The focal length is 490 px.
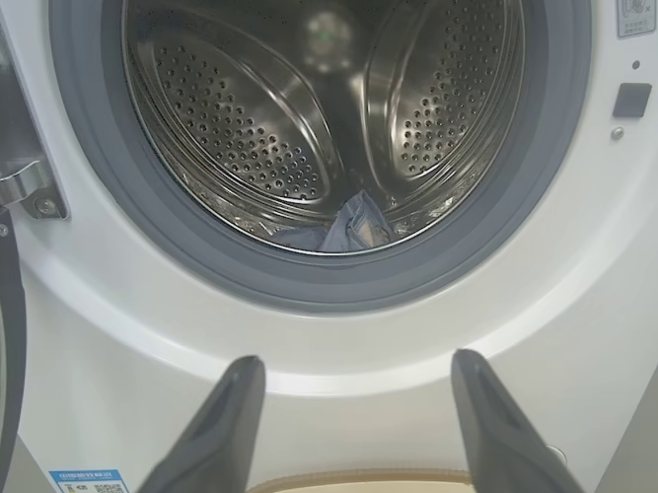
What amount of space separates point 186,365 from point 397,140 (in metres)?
0.235

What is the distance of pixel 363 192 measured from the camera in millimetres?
372

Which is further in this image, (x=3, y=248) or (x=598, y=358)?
(x=598, y=358)

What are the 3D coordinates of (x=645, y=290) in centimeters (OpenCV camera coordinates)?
(24.5, 3.4, 35.5)

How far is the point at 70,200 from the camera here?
1.093 ft

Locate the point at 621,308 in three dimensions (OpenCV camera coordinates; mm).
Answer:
(230, 49, 362)

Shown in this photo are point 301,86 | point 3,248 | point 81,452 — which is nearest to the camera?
point 3,248

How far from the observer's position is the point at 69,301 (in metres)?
0.354

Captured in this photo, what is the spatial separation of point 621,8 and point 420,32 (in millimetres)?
119

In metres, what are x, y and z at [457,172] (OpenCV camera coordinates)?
(0.095, -0.054, 0.357)

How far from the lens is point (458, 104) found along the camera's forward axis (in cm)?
33.5

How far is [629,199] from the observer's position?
330 millimetres

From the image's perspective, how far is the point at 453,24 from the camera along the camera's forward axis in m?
0.309

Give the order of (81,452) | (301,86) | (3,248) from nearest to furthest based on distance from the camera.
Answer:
(3,248)
(301,86)
(81,452)

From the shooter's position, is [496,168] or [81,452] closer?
[496,168]

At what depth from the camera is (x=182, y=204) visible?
0.351 metres

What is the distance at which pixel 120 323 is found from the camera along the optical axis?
1.217 feet

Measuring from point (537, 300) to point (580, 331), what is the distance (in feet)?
0.152

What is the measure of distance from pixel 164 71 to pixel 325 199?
0.137 m

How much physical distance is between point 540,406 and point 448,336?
117mm

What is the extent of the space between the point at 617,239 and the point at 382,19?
8.81 inches

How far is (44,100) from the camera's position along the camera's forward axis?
0.985 ft

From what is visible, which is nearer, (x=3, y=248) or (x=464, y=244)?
(x=3, y=248)
